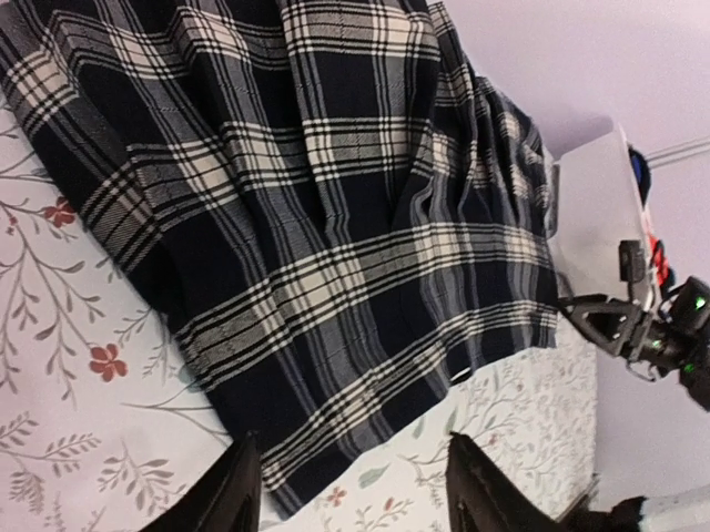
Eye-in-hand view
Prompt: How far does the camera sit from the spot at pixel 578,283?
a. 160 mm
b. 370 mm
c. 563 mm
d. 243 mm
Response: c

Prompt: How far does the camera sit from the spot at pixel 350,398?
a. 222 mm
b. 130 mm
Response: a

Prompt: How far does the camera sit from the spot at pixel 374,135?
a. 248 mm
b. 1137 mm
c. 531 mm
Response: a

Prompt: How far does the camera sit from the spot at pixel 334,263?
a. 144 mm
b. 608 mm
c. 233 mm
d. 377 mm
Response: c

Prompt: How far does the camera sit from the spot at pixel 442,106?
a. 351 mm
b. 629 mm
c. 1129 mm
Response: a

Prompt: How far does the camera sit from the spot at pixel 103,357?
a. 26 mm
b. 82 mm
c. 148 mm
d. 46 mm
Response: c

